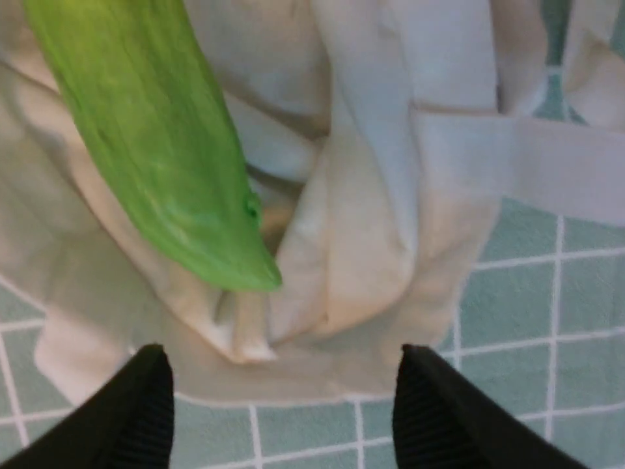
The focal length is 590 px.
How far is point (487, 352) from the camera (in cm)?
27.0
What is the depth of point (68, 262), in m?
0.186
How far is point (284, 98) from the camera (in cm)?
21.8
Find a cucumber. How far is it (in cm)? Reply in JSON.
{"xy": [155, 137], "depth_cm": 16.3}
